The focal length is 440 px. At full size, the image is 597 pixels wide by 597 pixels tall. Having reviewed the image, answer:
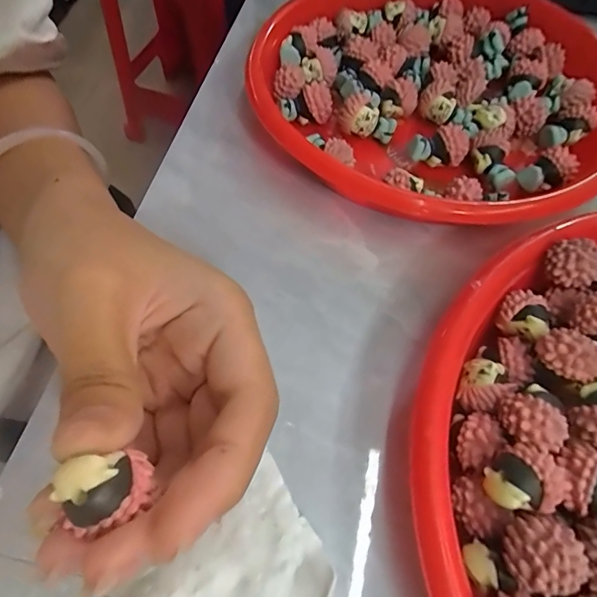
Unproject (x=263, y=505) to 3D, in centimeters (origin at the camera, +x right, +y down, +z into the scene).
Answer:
(-1.2, 7.1, 14.7)

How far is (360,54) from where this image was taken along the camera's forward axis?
251 mm

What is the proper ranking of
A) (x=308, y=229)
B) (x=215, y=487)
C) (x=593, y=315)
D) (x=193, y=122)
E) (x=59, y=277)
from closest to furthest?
(x=215, y=487) < (x=59, y=277) < (x=593, y=315) < (x=308, y=229) < (x=193, y=122)

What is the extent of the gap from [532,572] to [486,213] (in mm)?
130

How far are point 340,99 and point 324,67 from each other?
19 millimetres

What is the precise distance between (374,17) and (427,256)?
0.173 m

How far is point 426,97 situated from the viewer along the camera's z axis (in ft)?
0.772

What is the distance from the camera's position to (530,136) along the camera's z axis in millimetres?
241

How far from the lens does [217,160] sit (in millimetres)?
233

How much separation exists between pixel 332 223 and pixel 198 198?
7.0cm

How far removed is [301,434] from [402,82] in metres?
0.185

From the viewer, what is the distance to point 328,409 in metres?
0.166

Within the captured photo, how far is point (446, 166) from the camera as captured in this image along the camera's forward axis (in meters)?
0.225

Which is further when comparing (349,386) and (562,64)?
(562,64)

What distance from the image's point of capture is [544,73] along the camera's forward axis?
0.826ft

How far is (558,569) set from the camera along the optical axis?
10.9cm

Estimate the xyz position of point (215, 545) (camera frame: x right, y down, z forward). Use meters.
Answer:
(-0.027, 0.081, 0.138)

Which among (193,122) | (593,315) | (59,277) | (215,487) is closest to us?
(215,487)

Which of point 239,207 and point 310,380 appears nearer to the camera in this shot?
point 310,380

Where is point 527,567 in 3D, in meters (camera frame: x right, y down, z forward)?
(0.062, 0.072, 0.114)

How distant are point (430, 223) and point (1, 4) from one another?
265 mm

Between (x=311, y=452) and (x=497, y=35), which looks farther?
(x=497, y=35)

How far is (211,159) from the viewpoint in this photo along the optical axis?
23.2cm
